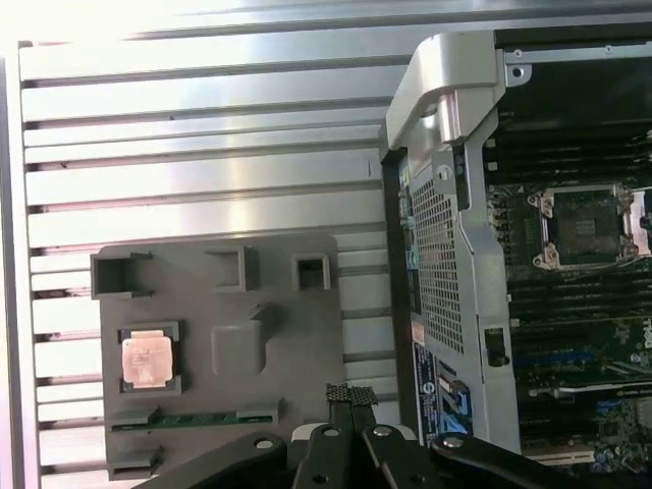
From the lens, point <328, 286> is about 13.0 inches away.
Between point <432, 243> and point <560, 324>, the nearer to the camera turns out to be point <432, 243>.
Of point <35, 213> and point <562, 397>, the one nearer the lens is point <562, 397>.
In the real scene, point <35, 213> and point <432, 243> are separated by 14.2 inches, point to point.
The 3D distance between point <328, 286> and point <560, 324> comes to 8.4 inches.
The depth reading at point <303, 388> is 14.4 inches.
